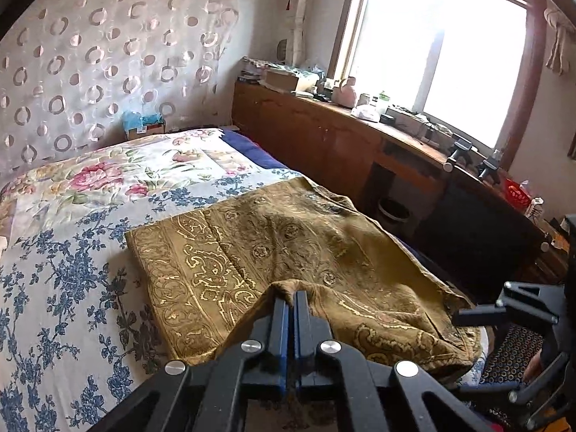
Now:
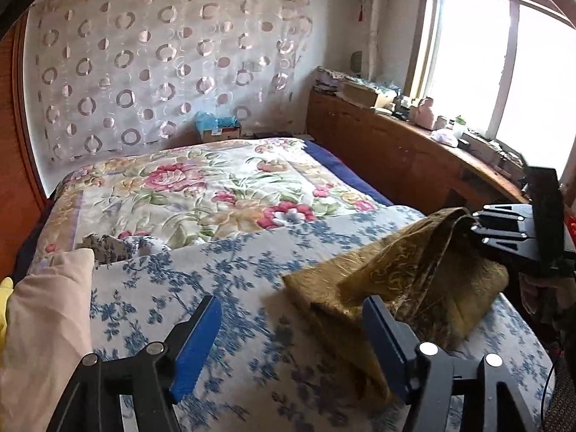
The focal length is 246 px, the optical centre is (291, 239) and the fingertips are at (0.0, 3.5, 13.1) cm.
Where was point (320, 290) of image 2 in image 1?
[151, 244]
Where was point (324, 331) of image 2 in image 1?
[147, 279]
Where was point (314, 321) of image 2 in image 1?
[141, 272]
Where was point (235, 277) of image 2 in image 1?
[93, 241]
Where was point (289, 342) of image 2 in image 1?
[121, 291]
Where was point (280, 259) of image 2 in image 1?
[133, 223]
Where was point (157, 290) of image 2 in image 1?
[39, 259]
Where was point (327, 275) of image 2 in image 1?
[163, 232]
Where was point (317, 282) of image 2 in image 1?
[151, 237]
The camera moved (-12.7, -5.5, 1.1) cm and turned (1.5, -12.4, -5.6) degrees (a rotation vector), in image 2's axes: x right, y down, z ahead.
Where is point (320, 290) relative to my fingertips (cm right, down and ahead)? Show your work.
Same point in image 1: (151, 244)
Lens distortion: too large to triangulate
Estimated depth ≈ 25.0 cm
Right of the camera ≈ 3.1 cm
Down from the camera ≈ 5.3 cm
From the fingertips = (right, down, depth) - fingertips = (3.1, 5.3, 25.0) - (0.0, 3.5, 13.1) = (3.1, 1.8, 11.9) cm
Would closing now pinch that exact spot? no
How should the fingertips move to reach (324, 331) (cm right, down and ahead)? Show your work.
Same point in image 1: (147, 279)
Lens distortion: too large to triangulate
Estimated depth ≈ 22.2 cm
Right of the camera ≈ 3.2 cm
Down from the camera ≈ 8.9 cm
From the fingertips = (right, down, depth) - fingertips = (3.2, 8.9, 22.2) - (0.0, 3.5, 13.1) = (3.2, 5.4, 9.1) cm
Would closing now pinch that exact spot? no
